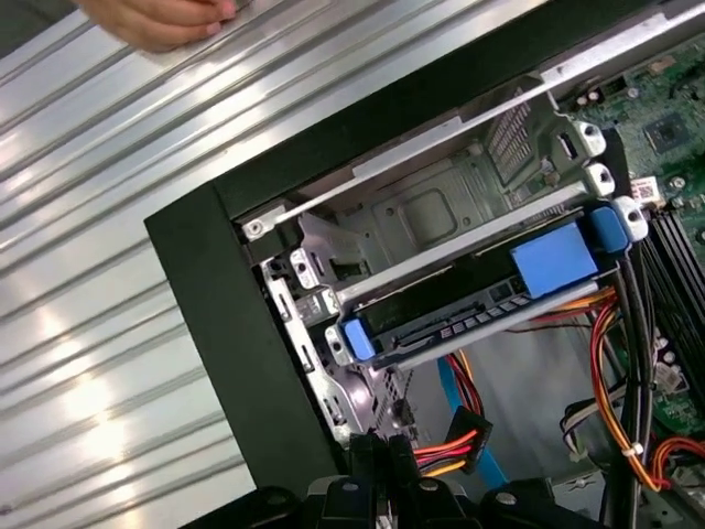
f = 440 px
What's the camera depth reading for the spot at pixel <114, 25>?
A) 34.7 cm
B) 20.8 cm
A
How far from the camera would you say the spot at pixel <681, 169> is?
A) 28.3 cm
B) 10.6 cm
C) 17.3 cm
D) 46.2 cm
A
For my depth test, please say which of the spot at pixel <154, 323> and the spot at pixel <411, 478> is the farther object.
A) the spot at pixel <411, 478>
B) the spot at pixel <154, 323>
B
How much more distant than the spot at pixel <335, 490> is the spot at pixel <242, 317>?
A) 15.0 cm
B) 6.9 cm
B
How much distance lies between the spot at pixel <411, 478> and the spot at pixel <242, 317>, point to point?
A) 9.0 cm
B) 16.5 cm
A
